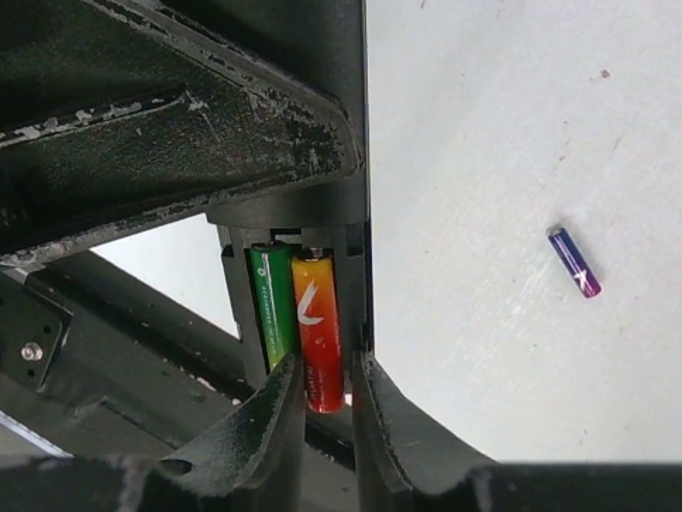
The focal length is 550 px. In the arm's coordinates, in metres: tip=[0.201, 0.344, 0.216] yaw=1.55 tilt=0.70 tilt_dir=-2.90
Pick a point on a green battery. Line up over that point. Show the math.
Green battery: at (272, 260)
Where the gripper would land: (328, 362)
Gap right in the picture ≈ -0.012 m
Gap up in the picture ≈ 0.030 m
Picture right, in the arm's axes = (cos(yaw), sin(yaw)) = (cos(1.55), sin(1.55)) = (0.021, 1.000)
Picture up, in the arm's axes = (-sin(yaw), cos(yaw)) = (-1.000, 0.021)
Move = gap right × picture right + gap up × picture up = -0.012 × (0.021, 1.000) + 0.030 × (-1.000, 0.021) = (-0.030, -0.011) m
New position = tip + move = (0.201, 0.344) + (-0.030, -0.011) = (0.171, 0.333) m
Length of the move = √((-0.030)² + (-0.011)²) = 0.032 m
Lined up already (within 0.02 m)? 0.032 ≥ 0.02, so no
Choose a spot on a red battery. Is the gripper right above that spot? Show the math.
Red battery: at (313, 268)
Where the gripper would land: (328, 362)
Gap right in the picture ≈ -0.002 m
Gap up in the picture ≈ 0.027 m
Picture right, in the arm's axes = (cos(yaw), sin(yaw)) = (cos(1.55), sin(1.55)) = (0.021, 1.000)
Picture up, in the arm's axes = (-sin(yaw), cos(yaw)) = (-1.000, 0.021)
Move = gap right × picture right + gap up × picture up = -0.002 × (0.021, 1.000) + 0.027 × (-1.000, 0.021) = (-0.027, -0.001) m
New position = tip + move = (0.201, 0.344) + (-0.027, -0.001) = (0.174, 0.343) m
Length of the move = √((-0.027)² + (-0.001)²) = 0.027 m
Lined up (within 0.02 m)? 0.027 ≥ 0.02, so no
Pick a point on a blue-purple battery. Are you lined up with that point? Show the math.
Blue-purple battery: at (562, 246)
Where the gripper would land: (328, 362)
Gap right in the picture ≈ 0.092 m
Gap up in the picture ≈ 0.010 m
Picture right, in the arm's axes = (cos(yaw), sin(yaw)) = (cos(1.55), sin(1.55)) = (0.021, 1.000)
Picture up, in the arm's axes = (-sin(yaw), cos(yaw)) = (-1.000, 0.021)
Move = gap right × picture right + gap up × picture up = 0.092 × (0.021, 1.000) + 0.010 × (-1.000, 0.021) = (-0.008, 0.092) m
New position = tip + move = (0.201, 0.344) + (-0.008, 0.092) = (0.193, 0.436) m
Length of the move = √((-0.008)² + 0.092²) = 0.092 m
Lined up (within 0.02 m)? 0.092 ≥ 0.02, so no
